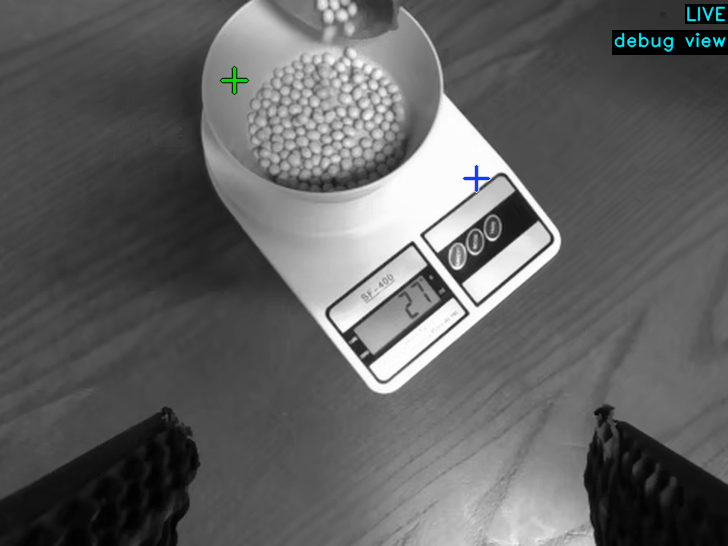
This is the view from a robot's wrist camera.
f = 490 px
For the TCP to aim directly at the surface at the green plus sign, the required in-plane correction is 0.086 meters to the left and 0.050 meters up.
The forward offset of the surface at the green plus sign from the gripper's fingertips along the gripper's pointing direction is 0.211 meters.
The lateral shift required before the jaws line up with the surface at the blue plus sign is 0.051 meters to the right.
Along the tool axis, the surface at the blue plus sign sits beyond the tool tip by 0.232 meters.
